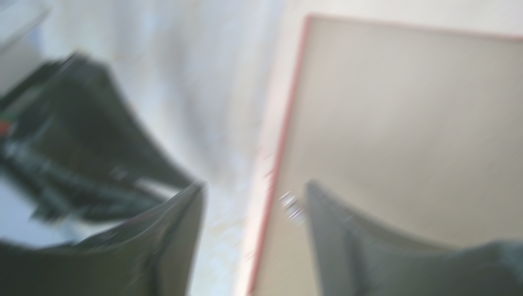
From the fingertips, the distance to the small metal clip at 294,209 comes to 2 inches.
